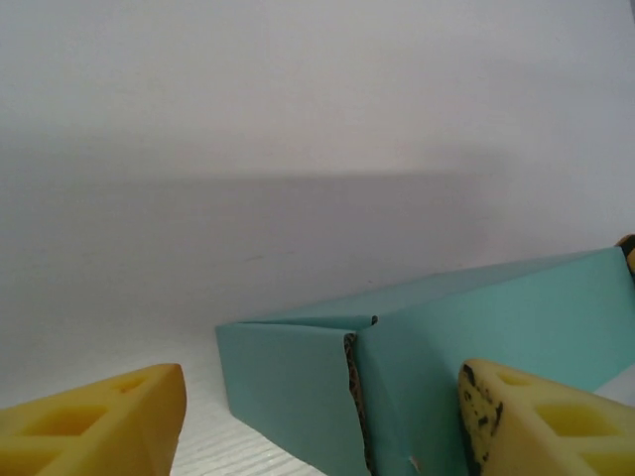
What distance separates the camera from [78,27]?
162 millimetres

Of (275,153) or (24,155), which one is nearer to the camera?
(24,155)

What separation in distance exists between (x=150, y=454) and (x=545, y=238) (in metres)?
0.338

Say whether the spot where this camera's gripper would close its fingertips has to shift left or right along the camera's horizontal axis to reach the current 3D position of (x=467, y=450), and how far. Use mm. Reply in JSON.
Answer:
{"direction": "right", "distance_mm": 34}

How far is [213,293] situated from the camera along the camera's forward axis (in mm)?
175

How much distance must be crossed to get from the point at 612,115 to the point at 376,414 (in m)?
0.506

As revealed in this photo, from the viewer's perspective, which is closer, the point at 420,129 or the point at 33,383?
the point at 33,383

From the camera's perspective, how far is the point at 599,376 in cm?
13.9

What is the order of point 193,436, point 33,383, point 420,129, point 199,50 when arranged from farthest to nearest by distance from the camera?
point 420,129
point 199,50
point 193,436
point 33,383

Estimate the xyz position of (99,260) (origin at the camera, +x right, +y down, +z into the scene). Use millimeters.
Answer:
(-85, 9, 154)

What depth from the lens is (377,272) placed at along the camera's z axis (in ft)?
0.739

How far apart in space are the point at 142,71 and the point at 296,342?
0.463 feet

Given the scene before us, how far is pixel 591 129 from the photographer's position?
1.315ft

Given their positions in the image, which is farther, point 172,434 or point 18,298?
point 18,298

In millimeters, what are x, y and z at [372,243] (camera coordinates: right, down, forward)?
(34, 3, 227)

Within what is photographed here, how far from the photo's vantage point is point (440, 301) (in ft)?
0.339

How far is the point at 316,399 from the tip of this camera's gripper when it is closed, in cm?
1.4

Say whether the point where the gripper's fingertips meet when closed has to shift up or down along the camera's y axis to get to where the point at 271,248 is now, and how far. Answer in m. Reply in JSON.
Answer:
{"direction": "up", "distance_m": 0.029}

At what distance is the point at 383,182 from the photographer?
0.781 ft

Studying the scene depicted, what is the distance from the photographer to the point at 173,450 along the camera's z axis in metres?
0.090

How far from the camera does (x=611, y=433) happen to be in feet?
0.213

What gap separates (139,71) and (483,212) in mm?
239

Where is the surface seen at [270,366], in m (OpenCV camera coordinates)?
(-0.014, 0.042, 0.128)

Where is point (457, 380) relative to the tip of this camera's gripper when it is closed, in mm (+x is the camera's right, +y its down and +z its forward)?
(33, 0, 2)

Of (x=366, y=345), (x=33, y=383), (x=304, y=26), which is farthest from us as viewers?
(x=304, y=26)

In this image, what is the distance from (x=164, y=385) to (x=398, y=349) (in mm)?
52

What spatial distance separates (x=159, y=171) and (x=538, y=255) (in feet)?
0.960
